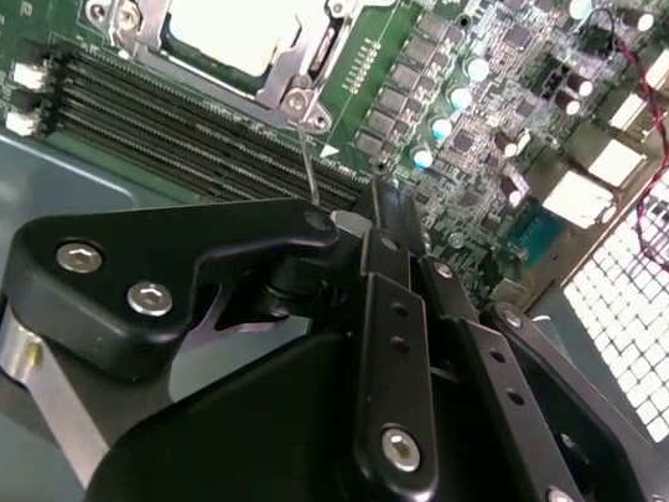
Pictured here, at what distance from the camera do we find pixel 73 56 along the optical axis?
0.19 metres

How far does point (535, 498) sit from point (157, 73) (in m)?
0.20

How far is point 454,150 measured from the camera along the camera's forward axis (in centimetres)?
21.1

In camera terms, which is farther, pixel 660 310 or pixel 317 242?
pixel 660 310

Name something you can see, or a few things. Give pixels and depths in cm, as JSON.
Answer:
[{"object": "thin socket lever", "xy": [309, 169], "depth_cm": 21.3}]

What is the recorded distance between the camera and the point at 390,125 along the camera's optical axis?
0.20 meters

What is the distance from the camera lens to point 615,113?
186 mm

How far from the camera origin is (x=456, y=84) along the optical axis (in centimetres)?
19.5

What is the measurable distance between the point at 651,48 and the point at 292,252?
0.544 feet

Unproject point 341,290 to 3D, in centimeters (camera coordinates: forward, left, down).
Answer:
(11.4, -0.2, 0.9)

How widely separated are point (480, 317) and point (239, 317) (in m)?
0.06

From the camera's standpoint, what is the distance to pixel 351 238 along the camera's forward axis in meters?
0.12

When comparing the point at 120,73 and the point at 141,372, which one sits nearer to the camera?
the point at 141,372

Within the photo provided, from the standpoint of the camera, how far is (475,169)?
0.705ft

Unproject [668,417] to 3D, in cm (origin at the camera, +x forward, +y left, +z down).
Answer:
(13.7, -9.5, 4.8)

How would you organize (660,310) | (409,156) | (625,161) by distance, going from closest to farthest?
1. (660,310)
2. (625,161)
3. (409,156)

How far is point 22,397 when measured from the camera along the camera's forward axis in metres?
0.08

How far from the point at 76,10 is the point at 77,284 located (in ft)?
0.54
